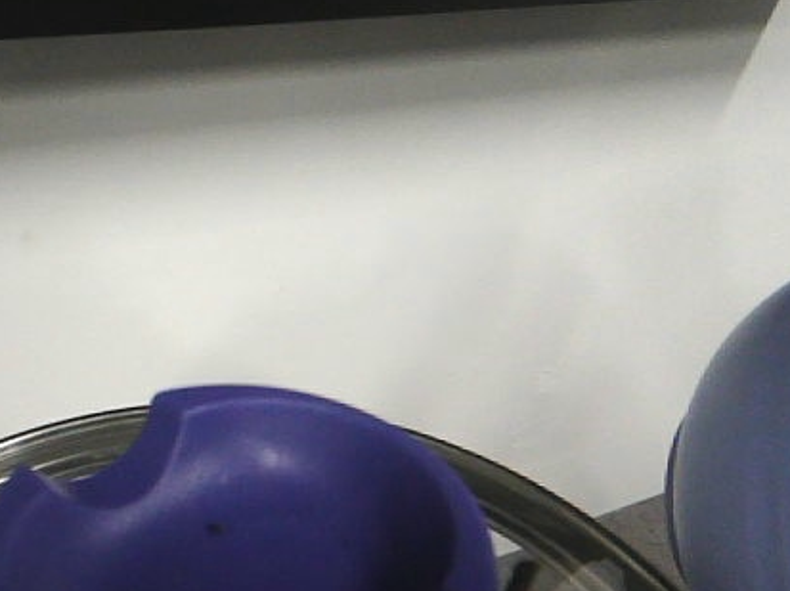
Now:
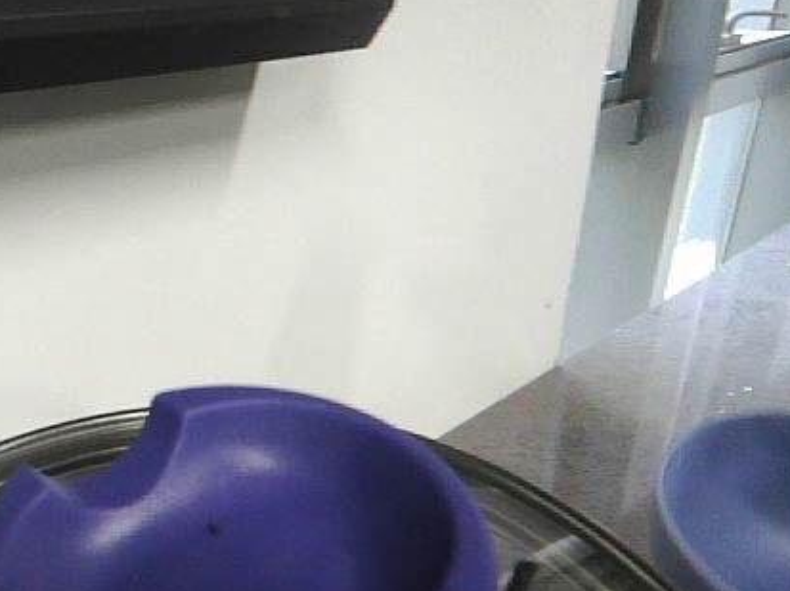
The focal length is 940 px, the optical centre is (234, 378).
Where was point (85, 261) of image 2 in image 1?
[577, 179]
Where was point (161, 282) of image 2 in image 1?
[637, 210]
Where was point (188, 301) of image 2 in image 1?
[656, 233]
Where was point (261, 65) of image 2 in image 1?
out of view
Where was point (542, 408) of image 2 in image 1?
out of view
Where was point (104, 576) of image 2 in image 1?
moved
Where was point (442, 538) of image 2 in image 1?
on the gripper
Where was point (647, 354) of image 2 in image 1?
out of view
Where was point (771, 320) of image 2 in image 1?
out of view
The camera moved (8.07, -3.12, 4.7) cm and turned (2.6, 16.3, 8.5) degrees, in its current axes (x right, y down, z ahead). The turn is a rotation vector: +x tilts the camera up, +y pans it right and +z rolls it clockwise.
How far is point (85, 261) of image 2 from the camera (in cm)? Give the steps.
In image 1: (577, 179)
Lens distortion: small
Without the rotation = (577, 179) rotated by (-2.6, -16.3, -8.5) degrees = (267, 207)
Parallax in x = 267 − 85 = 182 px
Pixels from centre = 267 − 234 = 33 px
Depth = (focal length × move right − pixels from centre × move ahead) / parallax = (940 × 8.07 − 33 × 4.7) / 182 = (7585.8 − 155.1) / 182 = 7430.7 / 182 = 40.8 cm
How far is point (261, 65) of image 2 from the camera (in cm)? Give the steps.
In image 1: out of view, so can't triangulate
Estimated depth ≈ 45.7 cm
